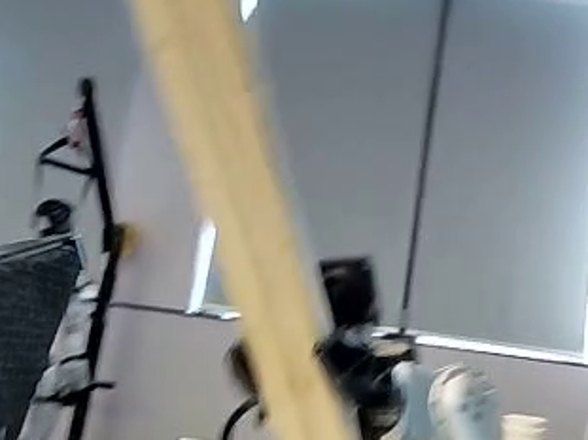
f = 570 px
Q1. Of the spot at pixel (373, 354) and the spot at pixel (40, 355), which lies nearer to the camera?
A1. the spot at pixel (40, 355)

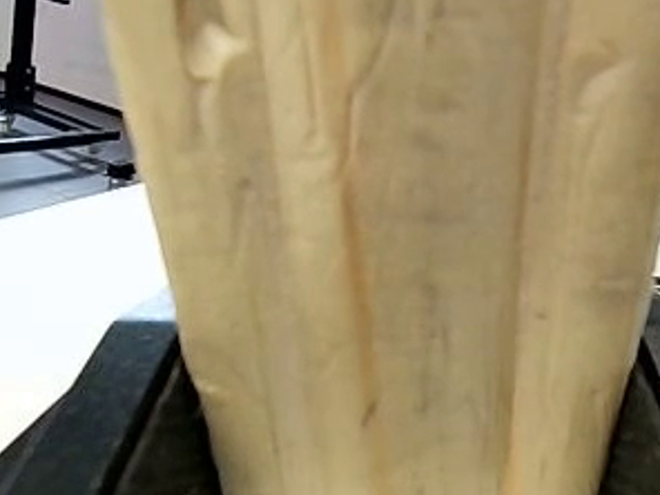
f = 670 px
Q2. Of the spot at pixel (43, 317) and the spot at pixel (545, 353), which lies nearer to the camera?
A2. the spot at pixel (545, 353)

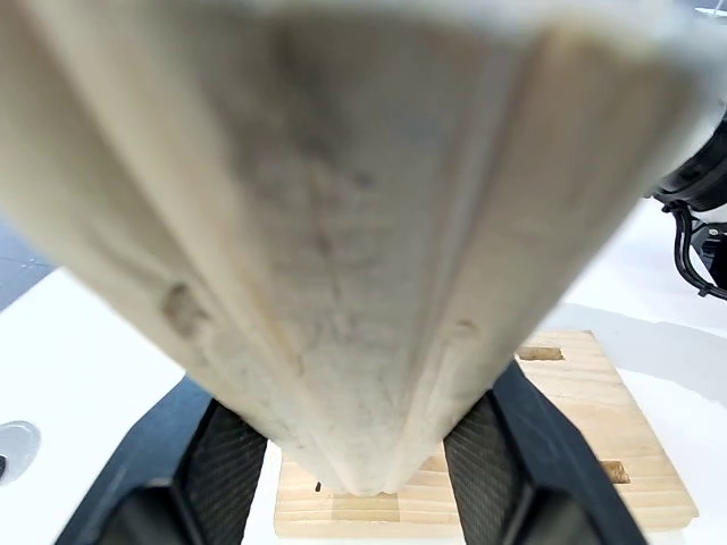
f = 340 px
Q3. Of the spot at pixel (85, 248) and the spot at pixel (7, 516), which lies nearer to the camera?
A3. the spot at pixel (85, 248)

